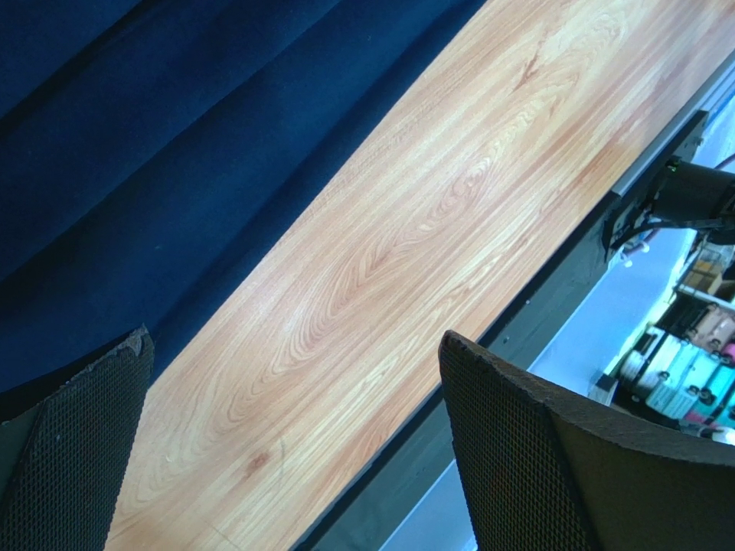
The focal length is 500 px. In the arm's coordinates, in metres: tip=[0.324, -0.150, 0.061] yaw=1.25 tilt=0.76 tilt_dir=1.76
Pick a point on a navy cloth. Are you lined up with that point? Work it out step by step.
Navy cloth: pixel (96, 220)
Going straight down, the gripper lands at: (203, 274)
Offset right in the image ≈ -0.034 m
Offset up in the image ≈ 0.031 m
Image right, in the arm's axes = (cos(yaw), sin(yaw)) = (cos(1.25), sin(1.25)) = (0.315, 0.949)
Image up, in the arm's axes = (-sin(yaw), cos(yaw)) = (-0.949, 0.315)
Move = offset right * image right + offset up * image up = -0.034 * (0.315, 0.949) + 0.031 * (-0.949, 0.315) = (-0.040, -0.023) m
Goal = tip + move = (0.324, -0.150) + (-0.040, -0.023) = (0.284, -0.173) m
Length of the move = sqrt((-0.040)^2 + (-0.023)^2) = 0.046 m
Lined up (within 0.02 m)? 0.046 >= 0.02, so no
